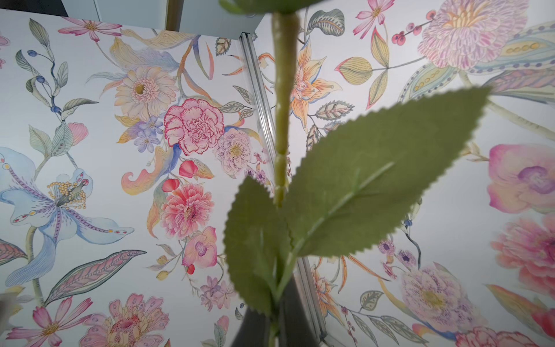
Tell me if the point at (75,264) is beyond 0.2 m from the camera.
Yep.

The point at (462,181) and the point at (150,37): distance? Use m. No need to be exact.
About 0.73 m.

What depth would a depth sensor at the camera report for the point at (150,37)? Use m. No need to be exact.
About 0.52 m.

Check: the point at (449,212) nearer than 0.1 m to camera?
Nope.

